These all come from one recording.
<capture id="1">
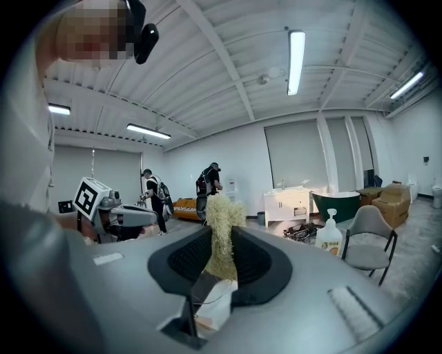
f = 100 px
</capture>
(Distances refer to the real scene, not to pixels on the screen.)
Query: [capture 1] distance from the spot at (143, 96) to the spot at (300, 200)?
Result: 3.66 m
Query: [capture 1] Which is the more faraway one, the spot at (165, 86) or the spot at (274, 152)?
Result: The spot at (274, 152)
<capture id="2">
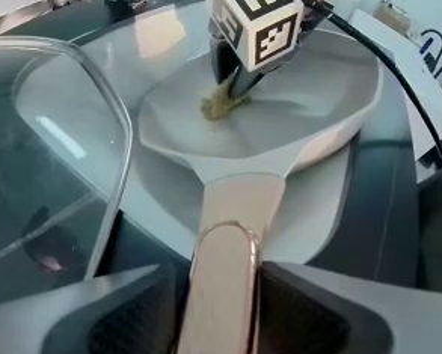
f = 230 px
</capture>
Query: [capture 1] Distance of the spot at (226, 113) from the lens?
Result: 2.42 m
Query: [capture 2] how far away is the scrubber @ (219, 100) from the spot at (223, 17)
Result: 0.15 m
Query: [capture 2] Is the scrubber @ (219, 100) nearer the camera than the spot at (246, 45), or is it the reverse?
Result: The spot at (246, 45)
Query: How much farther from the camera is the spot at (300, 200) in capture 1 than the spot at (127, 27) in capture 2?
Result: 1.63 m
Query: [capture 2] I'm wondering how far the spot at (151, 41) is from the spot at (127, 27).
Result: 0.05 m
